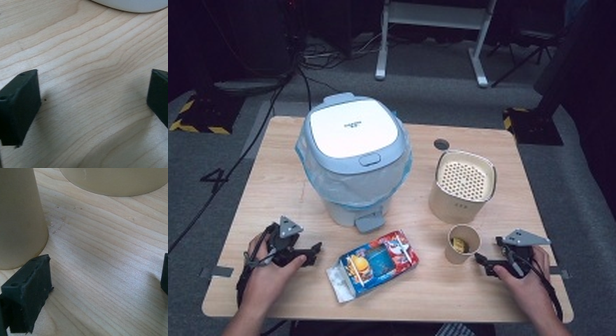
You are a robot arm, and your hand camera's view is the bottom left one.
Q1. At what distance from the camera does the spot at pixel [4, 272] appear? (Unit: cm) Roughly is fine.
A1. around 11 centimeters

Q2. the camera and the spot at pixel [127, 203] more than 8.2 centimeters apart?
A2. yep

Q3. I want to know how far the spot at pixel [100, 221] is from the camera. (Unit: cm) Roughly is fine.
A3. around 13 centimeters

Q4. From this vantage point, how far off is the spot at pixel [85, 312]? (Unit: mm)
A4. around 95 millimeters

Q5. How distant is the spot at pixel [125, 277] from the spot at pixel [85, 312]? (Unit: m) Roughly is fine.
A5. around 0.04 meters

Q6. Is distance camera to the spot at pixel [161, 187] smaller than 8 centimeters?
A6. nope

